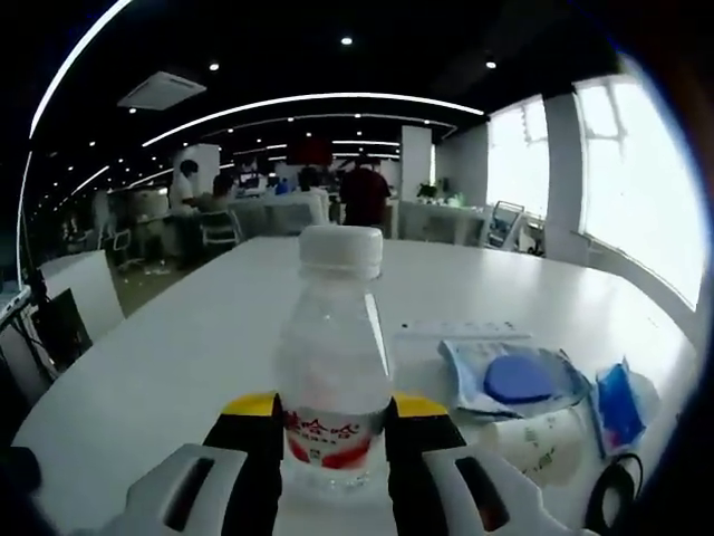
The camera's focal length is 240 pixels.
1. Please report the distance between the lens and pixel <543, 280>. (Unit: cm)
48.1 cm
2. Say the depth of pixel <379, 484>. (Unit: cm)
13.6 cm
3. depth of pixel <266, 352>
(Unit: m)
0.285 m
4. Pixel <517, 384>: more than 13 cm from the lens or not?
yep
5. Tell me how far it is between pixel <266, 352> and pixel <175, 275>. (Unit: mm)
2932 mm
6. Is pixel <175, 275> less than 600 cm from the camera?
yep
